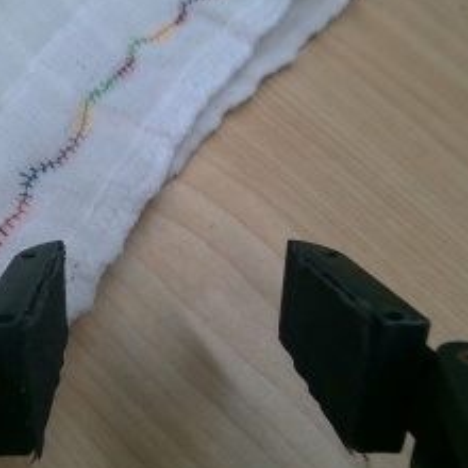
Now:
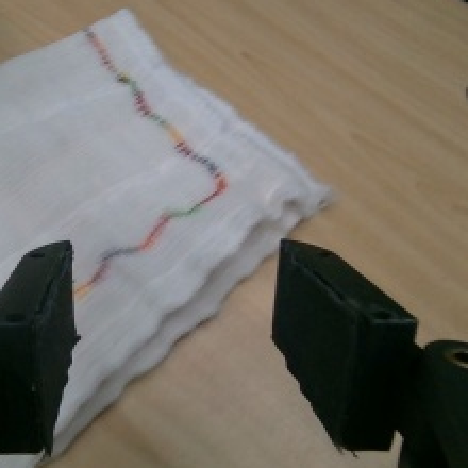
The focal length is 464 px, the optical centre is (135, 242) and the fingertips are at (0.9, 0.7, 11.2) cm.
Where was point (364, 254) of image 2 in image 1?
[406, 67]
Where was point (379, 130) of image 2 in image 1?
out of view
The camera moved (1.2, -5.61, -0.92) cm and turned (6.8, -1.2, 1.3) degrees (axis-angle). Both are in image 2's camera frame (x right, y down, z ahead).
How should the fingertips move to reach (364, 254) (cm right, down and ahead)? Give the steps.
In image 1: (406, 67)
Lens distortion: small
With the camera's turn undone = (406, 67) rotated by (-6.8, 1.2, -1.3) degrees = (405, 120)
Shift in y = 120 - 254 = -134 px
Pixels from centre = 120 - 242 = -122 px
Depth = (focal length * move down - pixels from centre * move ahead) / shift = (464 * (-5.61) - (-122) * (-0.92)) / (-134) = (-2603.04 - 112.24) / (-134) = -2715.28 / (-134) = 20.3 cm
Right of the camera = (x - centre x) * depth / focal length = (364 - 135) * 20.3 / 464 = 10.0 cm
Down from the camera = (y - centre y) * depth / focal length = (254 - 242) * 20.3 / 464 = 0.5 cm
Offset = (right, down, depth) - fingertips = (10.0, 0.5, 20.3) - (0.9, 0.7, 11.2) = (9.1, -0.2, 9.1) cm
Would the fingertips close on that exact spot? no
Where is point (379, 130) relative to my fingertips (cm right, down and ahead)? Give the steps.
In image 1: out of view, so can't triangulate
Depth: about 24.4 cm
Right of the camera: about 13.0 cm
Down from the camera: about -5.9 cm
Offset = (right, down, depth) - fingertips = (13.0, -5.9, 24.4) - (0.9, 0.7, 11.2) = (12.1, -6.6, 13.2) cm
Would the fingertips close on that exact spot? no
